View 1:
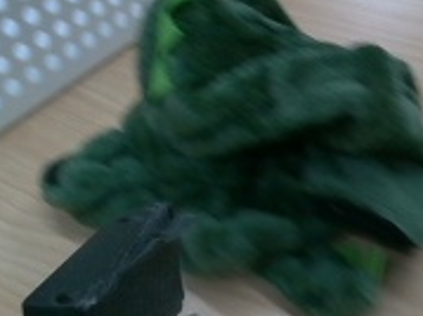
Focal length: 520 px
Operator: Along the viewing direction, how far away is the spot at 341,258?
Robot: Looks like 20.5 cm.
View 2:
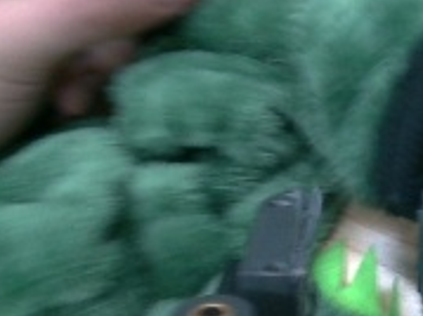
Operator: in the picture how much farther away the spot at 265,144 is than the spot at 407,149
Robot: by 2.2 cm
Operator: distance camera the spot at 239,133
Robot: 11.1 cm, roughly.
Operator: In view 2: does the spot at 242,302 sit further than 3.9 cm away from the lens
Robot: yes
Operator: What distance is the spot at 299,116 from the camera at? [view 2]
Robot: Close to 10.8 cm.
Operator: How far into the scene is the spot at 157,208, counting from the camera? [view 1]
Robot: Around 9.5 cm.
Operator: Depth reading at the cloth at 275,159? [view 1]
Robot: Roughly 22.3 cm.
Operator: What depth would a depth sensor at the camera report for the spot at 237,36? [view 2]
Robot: Looks like 12.3 cm.
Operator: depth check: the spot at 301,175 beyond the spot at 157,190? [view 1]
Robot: no
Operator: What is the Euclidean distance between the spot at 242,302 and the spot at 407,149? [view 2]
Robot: Somewhere around 4.3 cm.
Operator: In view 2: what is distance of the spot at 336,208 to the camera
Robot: Depth: 13.9 cm.
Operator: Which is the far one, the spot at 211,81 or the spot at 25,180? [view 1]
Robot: My answer is the spot at 25,180.
